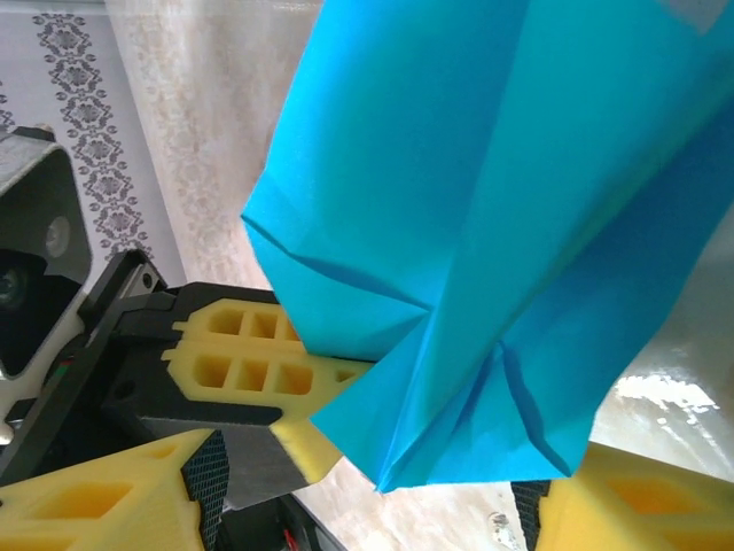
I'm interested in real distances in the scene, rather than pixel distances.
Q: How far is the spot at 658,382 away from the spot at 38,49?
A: ~90.8 cm
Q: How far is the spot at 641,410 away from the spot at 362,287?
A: ~7.0 cm
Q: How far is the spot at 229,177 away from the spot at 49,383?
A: ~24.6 cm
